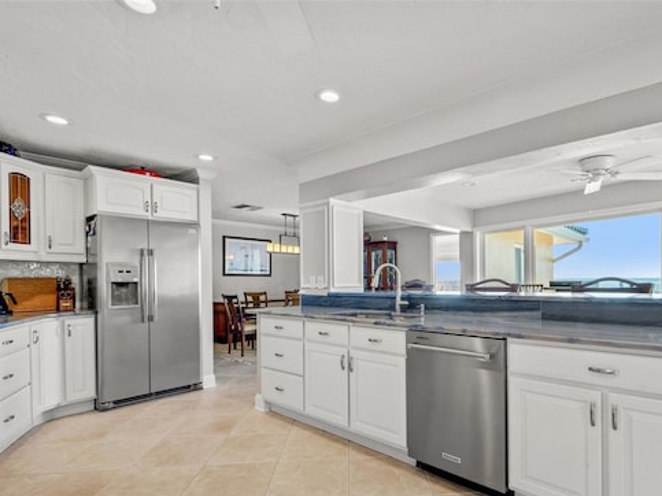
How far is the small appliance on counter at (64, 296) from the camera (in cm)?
362.5
